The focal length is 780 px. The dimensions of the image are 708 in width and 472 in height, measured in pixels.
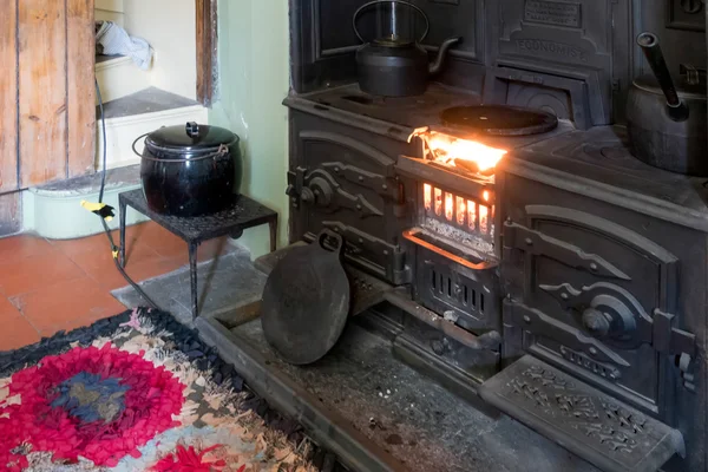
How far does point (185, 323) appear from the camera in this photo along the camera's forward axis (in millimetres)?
2406

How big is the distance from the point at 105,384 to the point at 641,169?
1.43 metres

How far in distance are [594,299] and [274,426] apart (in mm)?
826

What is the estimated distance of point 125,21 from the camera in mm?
3797

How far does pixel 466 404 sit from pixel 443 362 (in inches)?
5.0

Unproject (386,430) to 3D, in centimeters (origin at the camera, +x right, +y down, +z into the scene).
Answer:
(8, 47, 186)

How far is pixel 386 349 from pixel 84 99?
1561 mm

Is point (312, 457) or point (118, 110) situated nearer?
point (312, 457)

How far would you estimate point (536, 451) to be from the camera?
1.78 meters

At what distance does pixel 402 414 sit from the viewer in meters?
1.92

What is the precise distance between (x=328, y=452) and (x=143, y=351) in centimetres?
71

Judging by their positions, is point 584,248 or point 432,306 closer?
point 584,248

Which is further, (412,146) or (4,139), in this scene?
(4,139)

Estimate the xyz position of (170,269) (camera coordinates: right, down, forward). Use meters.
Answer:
(-0.66, 0.12, 2.78)

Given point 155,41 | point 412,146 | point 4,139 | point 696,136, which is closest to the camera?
point 696,136

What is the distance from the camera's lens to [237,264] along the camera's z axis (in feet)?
9.23

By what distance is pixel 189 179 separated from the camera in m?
2.39

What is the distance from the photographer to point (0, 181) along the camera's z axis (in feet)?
9.37

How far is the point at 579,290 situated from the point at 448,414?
19.4 inches

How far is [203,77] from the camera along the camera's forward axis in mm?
2988

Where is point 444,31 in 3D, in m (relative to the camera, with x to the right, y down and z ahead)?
(0.27, -0.62, 2.35)

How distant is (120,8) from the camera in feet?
12.5

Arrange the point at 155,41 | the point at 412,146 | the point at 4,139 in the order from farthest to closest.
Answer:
1. the point at 155,41
2. the point at 4,139
3. the point at 412,146
